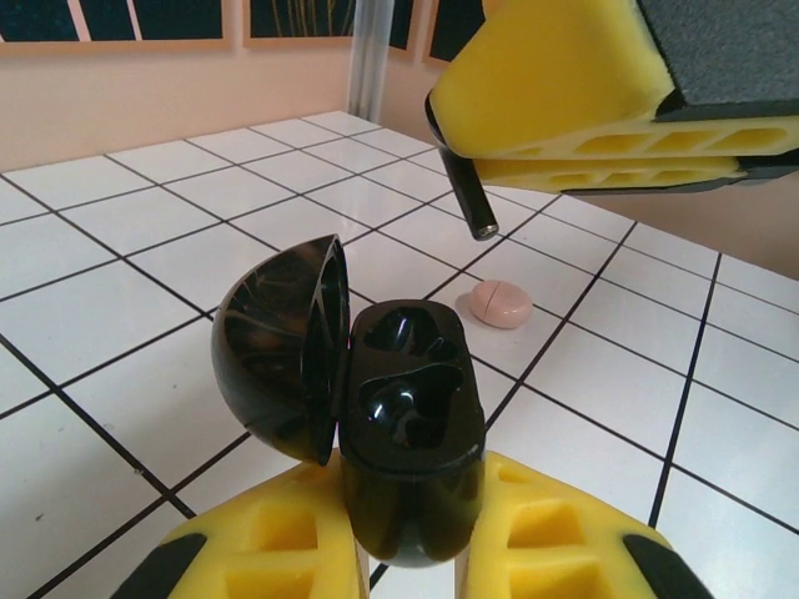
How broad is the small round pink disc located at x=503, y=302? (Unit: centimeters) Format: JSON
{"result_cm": 4.7}

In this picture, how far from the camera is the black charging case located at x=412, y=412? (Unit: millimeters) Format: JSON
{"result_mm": 72}

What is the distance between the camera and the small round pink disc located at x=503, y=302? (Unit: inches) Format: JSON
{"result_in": 15.0}

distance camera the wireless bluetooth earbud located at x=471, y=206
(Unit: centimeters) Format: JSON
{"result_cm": 9.7}

